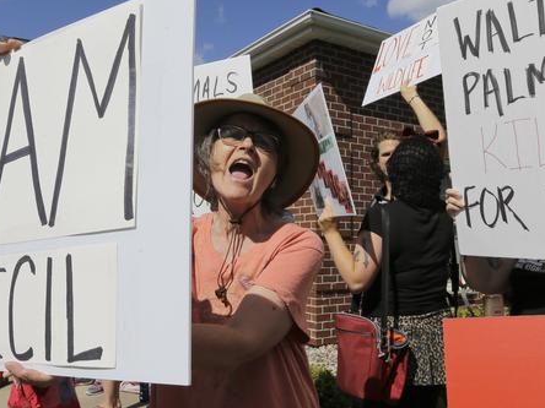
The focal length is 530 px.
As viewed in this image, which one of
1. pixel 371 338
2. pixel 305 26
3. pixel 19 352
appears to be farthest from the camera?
pixel 305 26

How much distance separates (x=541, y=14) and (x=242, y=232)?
37.0 inches

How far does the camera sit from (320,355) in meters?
5.38

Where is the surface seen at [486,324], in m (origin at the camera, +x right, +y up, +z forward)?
(0.41, -0.23, 1.05)

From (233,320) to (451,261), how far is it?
4.93 ft

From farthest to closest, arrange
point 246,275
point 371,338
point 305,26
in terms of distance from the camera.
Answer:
point 305,26 → point 371,338 → point 246,275

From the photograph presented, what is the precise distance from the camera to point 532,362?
101 cm

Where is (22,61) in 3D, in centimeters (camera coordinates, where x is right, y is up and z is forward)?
(-63, 36, 128)

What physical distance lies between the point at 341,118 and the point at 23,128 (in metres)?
5.01

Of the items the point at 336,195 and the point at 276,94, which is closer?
the point at 336,195

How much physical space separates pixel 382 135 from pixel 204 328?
6.72ft

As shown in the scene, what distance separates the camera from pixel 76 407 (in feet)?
9.84

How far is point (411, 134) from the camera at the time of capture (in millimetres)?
2562

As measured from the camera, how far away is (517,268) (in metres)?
1.96

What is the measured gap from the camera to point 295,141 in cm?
163

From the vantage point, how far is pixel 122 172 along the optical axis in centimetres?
106

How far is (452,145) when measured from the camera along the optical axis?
1.49 meters

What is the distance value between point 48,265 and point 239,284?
0.49m

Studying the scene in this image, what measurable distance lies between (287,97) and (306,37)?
2.39ft

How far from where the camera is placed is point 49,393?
2919 mm

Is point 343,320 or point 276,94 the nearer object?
point 343,320

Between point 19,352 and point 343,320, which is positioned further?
point 343,320

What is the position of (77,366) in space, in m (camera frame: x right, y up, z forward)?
(-0.40, -0.33, 1.06)
